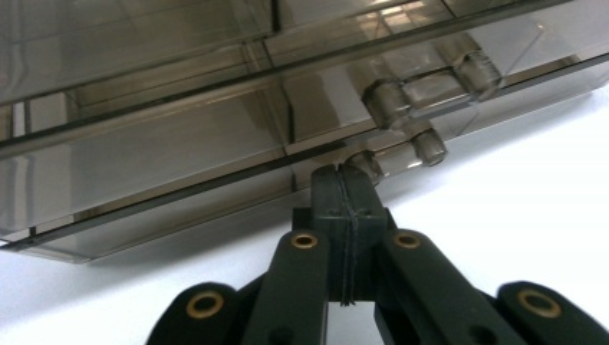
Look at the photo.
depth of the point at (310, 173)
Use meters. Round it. That's 0.10 meters.
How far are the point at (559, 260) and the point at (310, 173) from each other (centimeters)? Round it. roughly 10 centimeters
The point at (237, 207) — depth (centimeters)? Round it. Estimated at 11 centimeters.
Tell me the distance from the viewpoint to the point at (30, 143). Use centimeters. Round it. It's 5 centimeters away.
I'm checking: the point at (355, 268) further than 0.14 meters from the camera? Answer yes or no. No.
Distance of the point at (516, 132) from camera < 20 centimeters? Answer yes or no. Yes.
